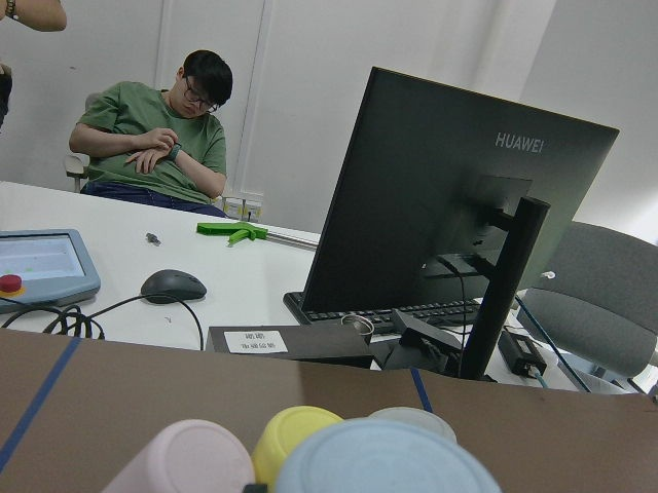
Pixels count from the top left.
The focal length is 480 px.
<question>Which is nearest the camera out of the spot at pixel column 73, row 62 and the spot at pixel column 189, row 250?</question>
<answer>spot at pixel column 189, row 250</answer>
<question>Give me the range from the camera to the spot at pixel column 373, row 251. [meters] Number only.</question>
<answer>0.62</answer>
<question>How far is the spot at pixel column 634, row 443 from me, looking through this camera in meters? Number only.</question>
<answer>0.58</answer>
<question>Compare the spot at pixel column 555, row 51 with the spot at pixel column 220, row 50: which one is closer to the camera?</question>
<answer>spot at pixel column 555, row 51</answer>
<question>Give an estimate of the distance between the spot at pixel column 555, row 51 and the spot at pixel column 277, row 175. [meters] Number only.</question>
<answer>1.35</answer>
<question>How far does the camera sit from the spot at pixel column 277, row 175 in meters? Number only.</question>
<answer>2.44</answer>
